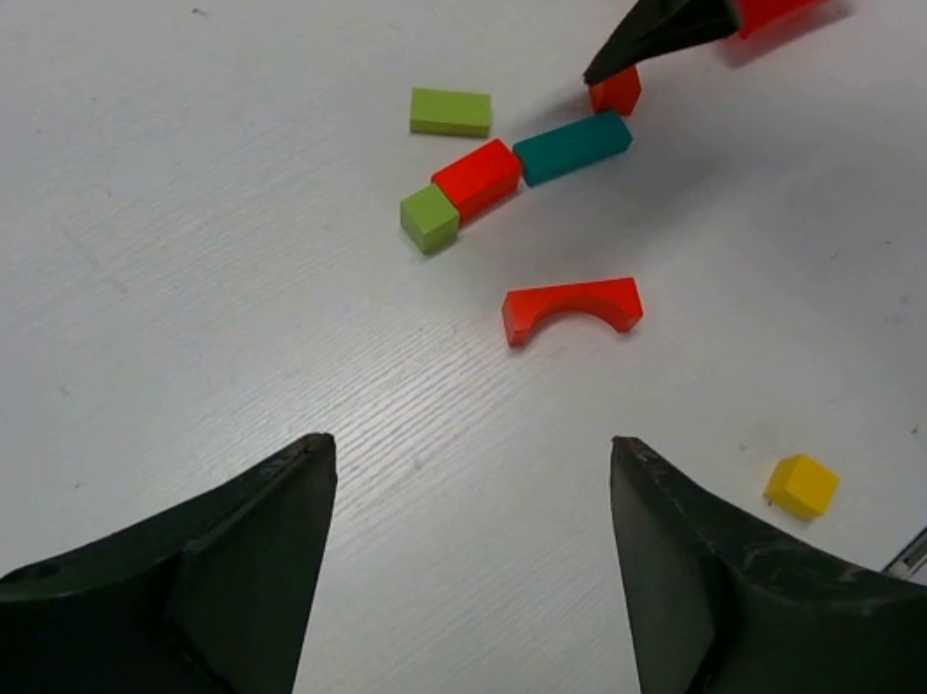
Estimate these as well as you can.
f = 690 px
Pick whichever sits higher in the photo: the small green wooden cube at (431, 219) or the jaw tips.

the small green wooden cube at (431, 219)

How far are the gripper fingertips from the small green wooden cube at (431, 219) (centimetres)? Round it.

26 centimetres

